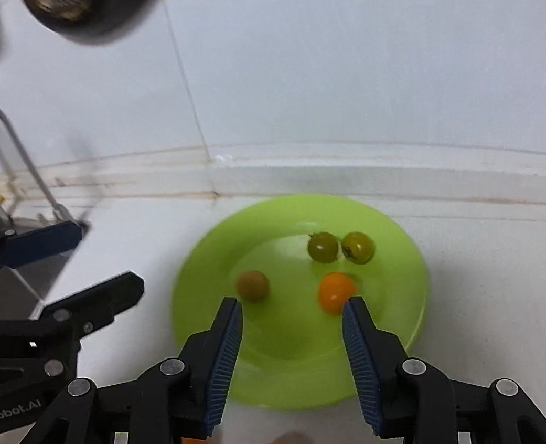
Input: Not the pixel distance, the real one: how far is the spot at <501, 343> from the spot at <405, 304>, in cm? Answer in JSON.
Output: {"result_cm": 9.2}
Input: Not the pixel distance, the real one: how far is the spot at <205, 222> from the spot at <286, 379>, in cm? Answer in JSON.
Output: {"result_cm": 21.2}
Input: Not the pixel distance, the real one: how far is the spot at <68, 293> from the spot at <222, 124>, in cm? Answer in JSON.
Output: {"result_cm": 26.9}
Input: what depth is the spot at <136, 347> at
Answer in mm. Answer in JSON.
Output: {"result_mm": 260}
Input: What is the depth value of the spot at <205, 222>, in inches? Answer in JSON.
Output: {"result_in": 14.5}
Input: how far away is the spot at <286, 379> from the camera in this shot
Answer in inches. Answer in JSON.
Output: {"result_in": 8.3}
